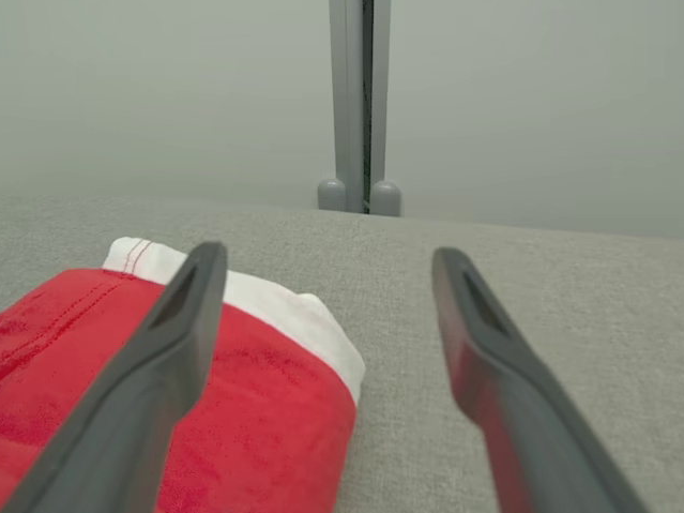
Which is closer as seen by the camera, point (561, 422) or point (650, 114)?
point (561, 422)

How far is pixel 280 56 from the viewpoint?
23.39 inches

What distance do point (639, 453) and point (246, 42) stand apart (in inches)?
21.73

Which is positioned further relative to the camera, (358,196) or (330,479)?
(358,196)

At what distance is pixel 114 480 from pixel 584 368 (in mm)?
243

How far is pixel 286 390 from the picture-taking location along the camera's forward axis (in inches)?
7.37

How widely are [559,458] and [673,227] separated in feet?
2.17

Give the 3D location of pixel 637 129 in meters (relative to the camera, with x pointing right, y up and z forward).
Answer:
(0.320, 0.139, 0.561)

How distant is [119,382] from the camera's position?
2.86 inches

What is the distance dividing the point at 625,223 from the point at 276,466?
591 millimetres

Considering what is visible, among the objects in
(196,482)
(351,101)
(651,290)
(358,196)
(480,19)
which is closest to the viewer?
(196,482)

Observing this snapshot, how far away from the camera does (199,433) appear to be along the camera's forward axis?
0.18 metres

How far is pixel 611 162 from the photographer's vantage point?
58.8 centimetres

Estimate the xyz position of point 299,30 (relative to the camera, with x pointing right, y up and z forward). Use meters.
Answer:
(-0.049, 0.255, 0.574)

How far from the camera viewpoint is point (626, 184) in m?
0.60

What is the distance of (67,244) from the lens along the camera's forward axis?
0.36 m

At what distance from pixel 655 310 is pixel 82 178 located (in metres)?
0.75

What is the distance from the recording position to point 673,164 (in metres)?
0.57

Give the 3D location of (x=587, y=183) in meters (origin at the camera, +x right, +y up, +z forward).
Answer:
(0.286, 0.086, 0.611)

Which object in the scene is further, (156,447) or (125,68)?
(125,68)

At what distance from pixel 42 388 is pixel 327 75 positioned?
0.50m

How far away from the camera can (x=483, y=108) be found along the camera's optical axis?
0.58 meters

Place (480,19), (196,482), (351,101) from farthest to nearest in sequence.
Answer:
(351,101) > (480,19) > (196,482)
